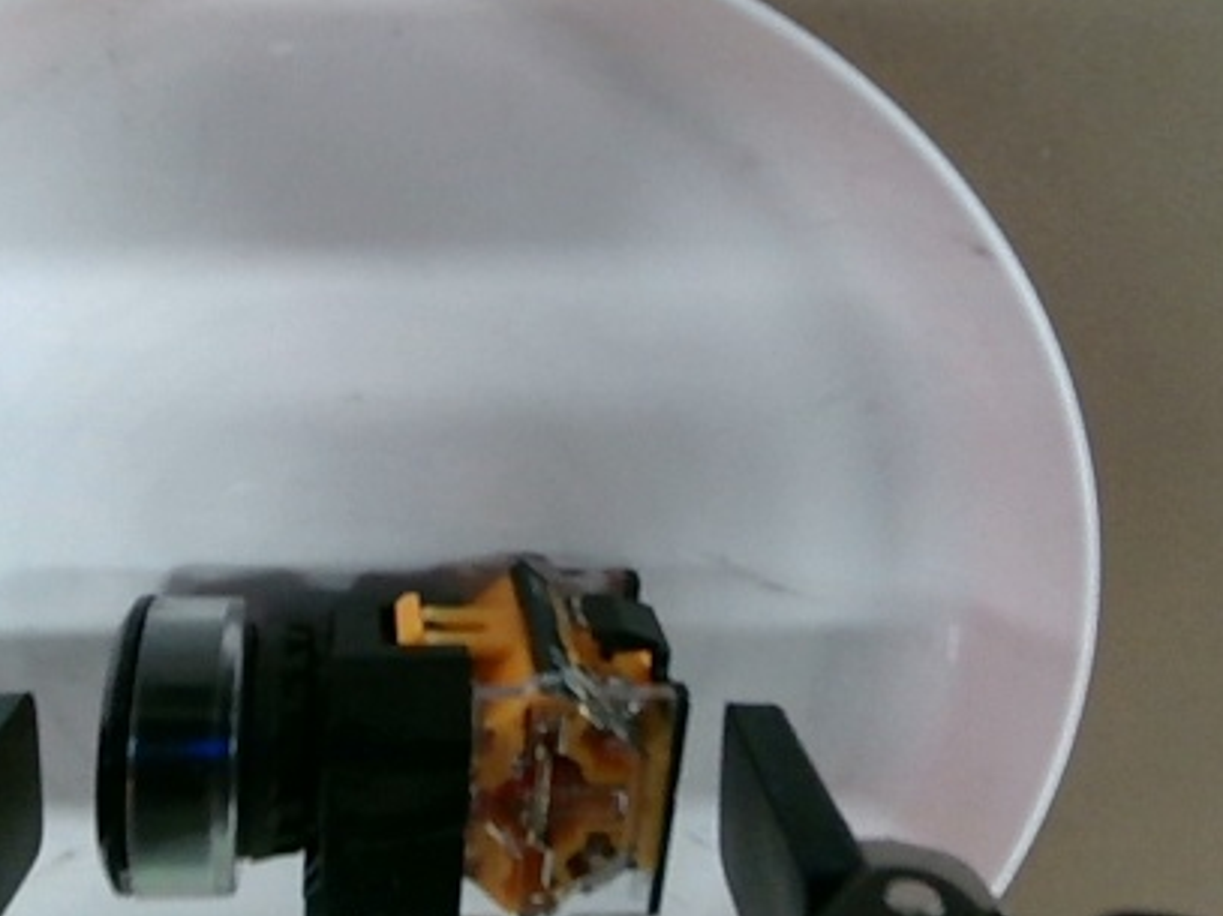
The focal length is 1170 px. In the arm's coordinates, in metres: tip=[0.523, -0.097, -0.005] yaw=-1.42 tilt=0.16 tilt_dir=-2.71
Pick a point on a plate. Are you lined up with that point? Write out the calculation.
Plate: at (241, 226)
Going straight down, the gripper lands at: (390, 731)
Error right in the picture ≈ -0.016 m
Error up in the picture ≈ 0.073 m
Picture right, in the arm's axes = (cos(yaw), sin(yaw)) = (cos(-1.42), sin(-1.42)) = (0.150, -0.989)
Picture up, in the arm's axes = (-sin(yaw), cos(yaw)) = (0.989, 0.150)
Move = error right · picture right + error up · picture up = -0.016 · (0.150, -0.989) + 0.073 · (0.989, 0.150) = (0.070, 0.027) m
Target = tip + move = (0.523, -0.097) + (0.070, 0.027) = (0.593, -0.070) m
Length of the move = √(0.070² + 0.027²) = 0.075 m
Lined up (within 0.02 m)? 0.075 ≥ 0.02, so no
